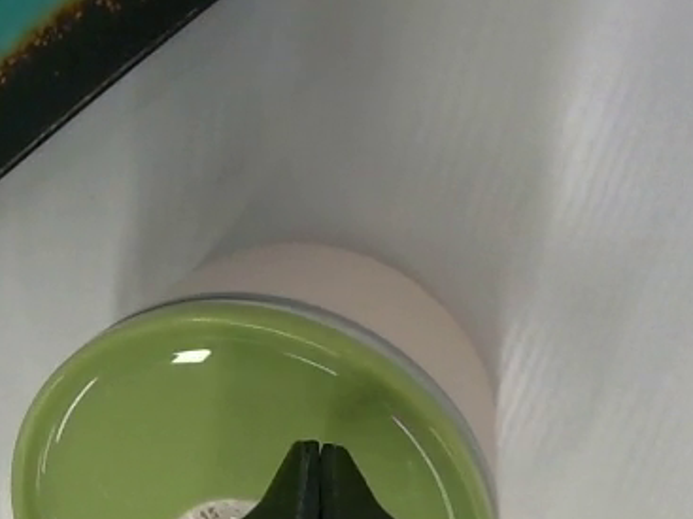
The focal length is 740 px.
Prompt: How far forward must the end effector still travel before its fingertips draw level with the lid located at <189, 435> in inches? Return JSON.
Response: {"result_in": 0.4}

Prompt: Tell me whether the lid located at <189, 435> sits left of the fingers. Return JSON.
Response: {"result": true}

